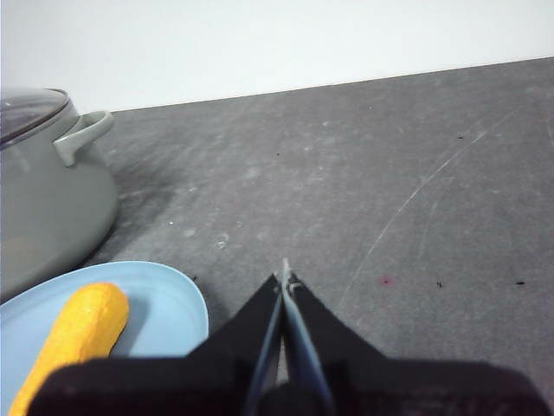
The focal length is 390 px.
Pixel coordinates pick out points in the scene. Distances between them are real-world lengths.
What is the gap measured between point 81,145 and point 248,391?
0.323 meters

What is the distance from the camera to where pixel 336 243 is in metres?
0.340

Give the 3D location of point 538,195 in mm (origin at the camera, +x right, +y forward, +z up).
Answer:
(225, 347, 10)

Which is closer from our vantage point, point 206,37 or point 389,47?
point 389,47

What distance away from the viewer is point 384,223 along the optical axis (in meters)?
0.352

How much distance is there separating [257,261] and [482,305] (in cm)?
17.5

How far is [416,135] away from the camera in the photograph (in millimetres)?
492

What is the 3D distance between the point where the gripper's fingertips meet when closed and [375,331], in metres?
0.147

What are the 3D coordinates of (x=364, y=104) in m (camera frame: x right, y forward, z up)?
(0.129, 0.622, 0.163)

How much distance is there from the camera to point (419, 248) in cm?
31.6

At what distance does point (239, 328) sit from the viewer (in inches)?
3.54

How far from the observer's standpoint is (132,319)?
0.979 feet

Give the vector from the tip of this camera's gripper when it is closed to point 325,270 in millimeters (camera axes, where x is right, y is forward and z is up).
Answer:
(33, 180, -26)

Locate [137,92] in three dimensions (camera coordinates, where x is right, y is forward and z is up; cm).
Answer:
(-30.4, 81.2, 23.7)

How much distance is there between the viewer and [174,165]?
0.551m

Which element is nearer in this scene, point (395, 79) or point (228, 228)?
point (228, 228)

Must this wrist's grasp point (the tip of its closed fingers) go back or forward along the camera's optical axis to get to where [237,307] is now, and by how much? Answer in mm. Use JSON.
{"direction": "forward", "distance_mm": 164}

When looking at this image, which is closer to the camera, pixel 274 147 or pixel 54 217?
pixel 54 217

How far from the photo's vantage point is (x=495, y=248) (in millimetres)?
300

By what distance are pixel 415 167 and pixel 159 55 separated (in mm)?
568

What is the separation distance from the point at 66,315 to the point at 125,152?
410mm

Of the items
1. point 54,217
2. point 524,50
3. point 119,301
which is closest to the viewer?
point 119,301

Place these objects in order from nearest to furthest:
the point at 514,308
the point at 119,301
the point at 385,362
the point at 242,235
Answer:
the point at 385,362 < the point at 514,308 < the point at 119,301 < the point at 242,235

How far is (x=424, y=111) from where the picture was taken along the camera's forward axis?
21.80 inches

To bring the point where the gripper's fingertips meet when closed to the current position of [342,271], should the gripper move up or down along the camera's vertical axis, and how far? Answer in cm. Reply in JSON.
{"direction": "down", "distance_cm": 2.6}

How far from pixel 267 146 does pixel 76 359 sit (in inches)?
14.77

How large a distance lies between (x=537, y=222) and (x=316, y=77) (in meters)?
0.510
